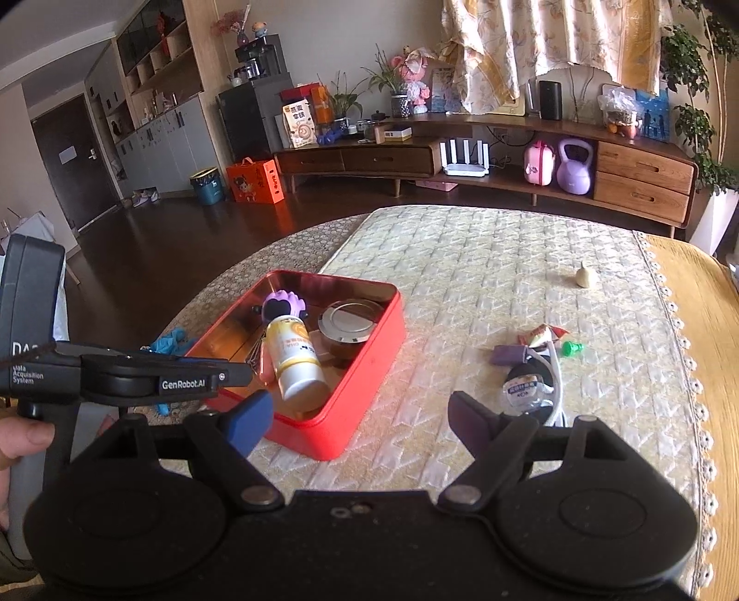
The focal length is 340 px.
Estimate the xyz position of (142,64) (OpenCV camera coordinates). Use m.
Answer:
(-2.333, -2.656, 2.324)

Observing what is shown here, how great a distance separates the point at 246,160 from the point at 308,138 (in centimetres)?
50.0

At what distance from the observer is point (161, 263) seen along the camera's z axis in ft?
6.553

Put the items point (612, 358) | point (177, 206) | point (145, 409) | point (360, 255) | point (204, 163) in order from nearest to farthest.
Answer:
point (612, 358) → point (145, 409) → point (360, 255) → point (204, 163) → point (177, 206)

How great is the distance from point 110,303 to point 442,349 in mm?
2188

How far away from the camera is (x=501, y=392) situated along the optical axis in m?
0.306

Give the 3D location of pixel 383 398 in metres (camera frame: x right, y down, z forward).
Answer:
(0.020, 0.080, 0.329)

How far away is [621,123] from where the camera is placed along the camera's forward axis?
1056mm

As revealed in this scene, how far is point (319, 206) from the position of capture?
2065 millimetres

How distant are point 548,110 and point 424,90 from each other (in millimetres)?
711

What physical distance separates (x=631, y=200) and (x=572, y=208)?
34.1 cm

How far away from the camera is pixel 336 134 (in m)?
2.006

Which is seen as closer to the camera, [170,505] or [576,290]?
[170,505]

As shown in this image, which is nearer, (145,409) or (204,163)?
(145,409)

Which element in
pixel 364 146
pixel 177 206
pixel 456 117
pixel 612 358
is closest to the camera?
pixel 612 358

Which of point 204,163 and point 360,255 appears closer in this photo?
point 360,255

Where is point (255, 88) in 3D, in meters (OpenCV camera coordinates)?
(-0.728, -1.543, 1.884)

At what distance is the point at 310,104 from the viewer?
204.3cm

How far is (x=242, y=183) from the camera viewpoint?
7.666ft

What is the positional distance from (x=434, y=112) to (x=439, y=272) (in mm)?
1680

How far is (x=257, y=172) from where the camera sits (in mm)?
2179

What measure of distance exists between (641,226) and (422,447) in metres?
1.723

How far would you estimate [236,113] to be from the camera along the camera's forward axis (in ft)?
6.919
